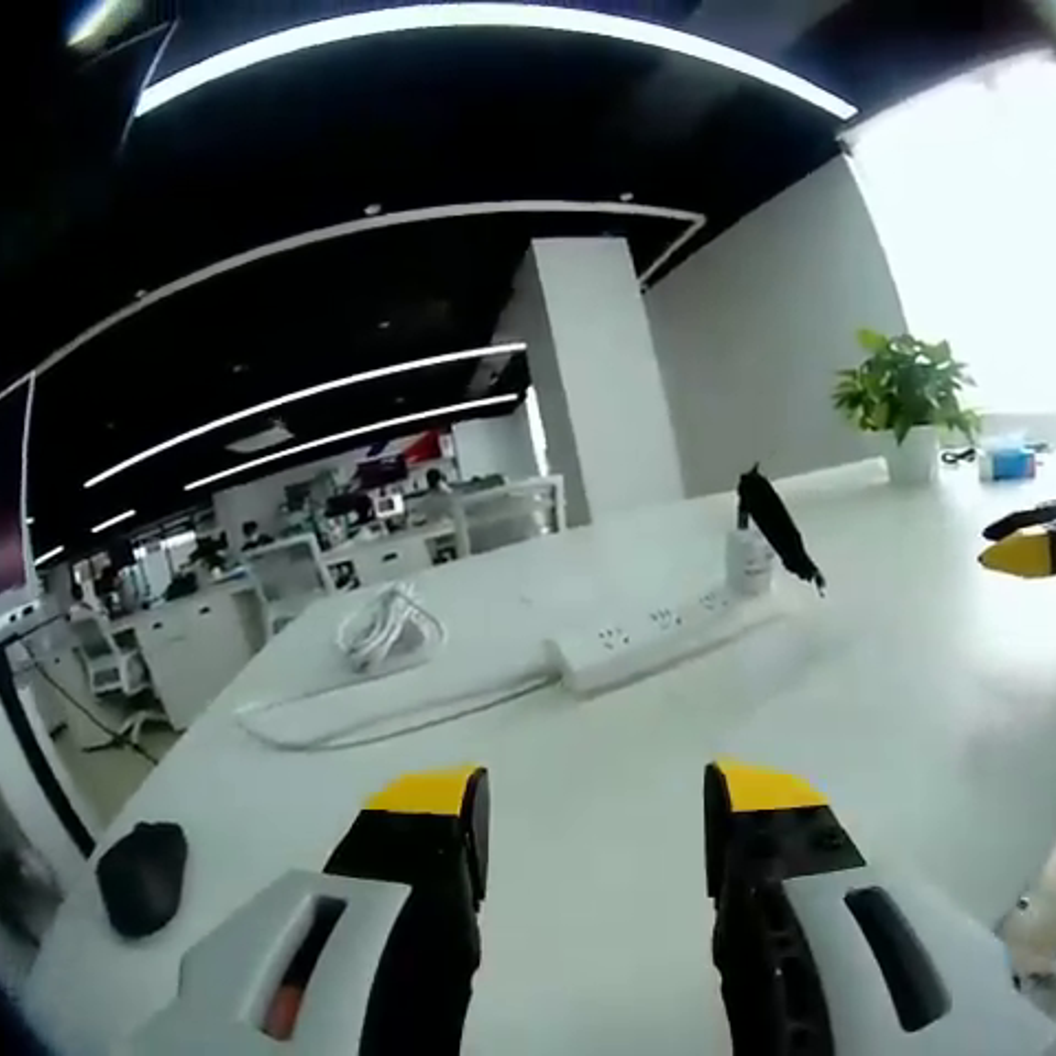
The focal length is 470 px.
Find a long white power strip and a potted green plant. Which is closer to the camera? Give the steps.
Long white power strip: pixel (639, 643), depth ≈ 33.3 cm
Potted green plant: pixel (898, 394), depth ≈ 78.0 cm
Depths: 33.3 < 78.0
Answer: long white power strip
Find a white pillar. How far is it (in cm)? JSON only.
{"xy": [575, 309], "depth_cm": 311.6}
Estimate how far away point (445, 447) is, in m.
5.074
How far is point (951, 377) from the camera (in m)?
0.720
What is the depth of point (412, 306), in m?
3.533
